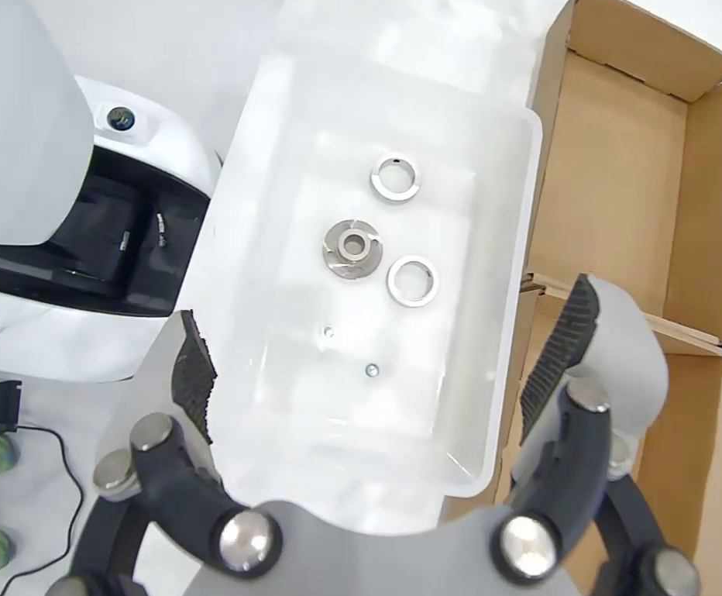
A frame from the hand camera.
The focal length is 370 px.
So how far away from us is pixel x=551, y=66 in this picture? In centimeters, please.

around 36.1cm

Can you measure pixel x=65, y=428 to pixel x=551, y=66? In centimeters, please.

around 124.0cm

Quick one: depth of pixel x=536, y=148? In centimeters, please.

around 28.3cm

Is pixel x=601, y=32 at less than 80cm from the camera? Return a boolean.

true

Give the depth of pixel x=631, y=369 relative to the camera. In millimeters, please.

around 79mm

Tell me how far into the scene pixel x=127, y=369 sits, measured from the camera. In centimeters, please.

around 72.7cm

